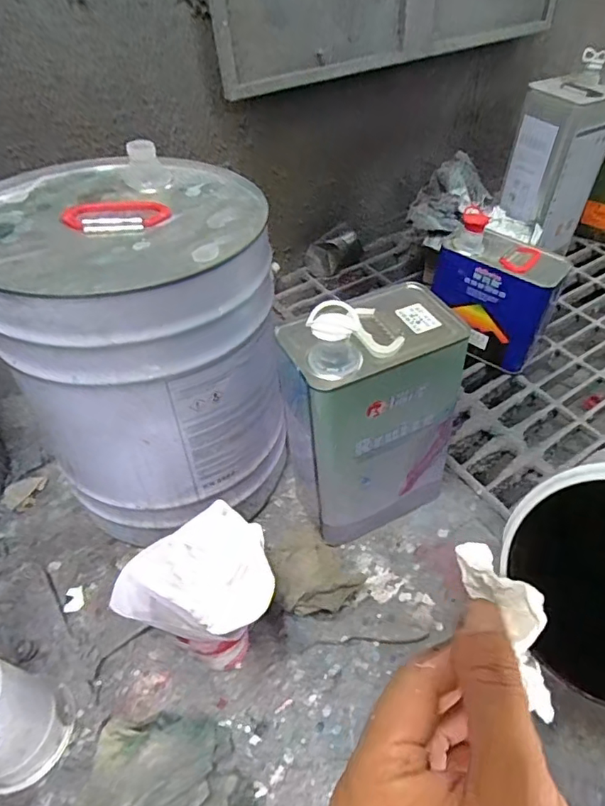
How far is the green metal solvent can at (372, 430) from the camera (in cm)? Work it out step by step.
Opposite edges: (372, 292), (372, 530)
Physical size ≈ 25.9 cm
Size in the image = 530 − 292 = 238 px
Focal length ≈ 530 px
Distance = focal length × physical size ÷ size in the image = 530 × 25.9 ÷ 238 = 57.7 cm
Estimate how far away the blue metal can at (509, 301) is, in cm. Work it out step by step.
Opposite edges: (436, 260), (548, 323)
Physical size ≈ 19.7 cm
Size in the image = √((548 − 436)² + (323 − 260)²) = 129 px
Distance = focal length × physical size ÷ size in the image = 530 × 19.7 ÷ 129 = 80.9 cm
